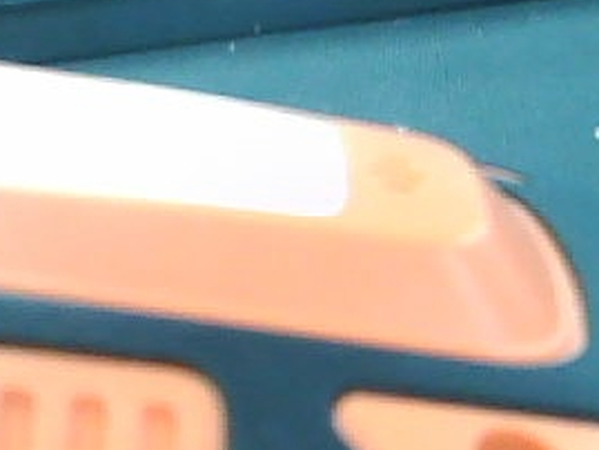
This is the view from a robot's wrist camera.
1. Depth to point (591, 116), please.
Roughly 52.1 cm.
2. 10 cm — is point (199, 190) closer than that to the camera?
yes
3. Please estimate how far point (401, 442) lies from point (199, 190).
2.5 cm
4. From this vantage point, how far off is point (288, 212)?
That's 7.7 cm.
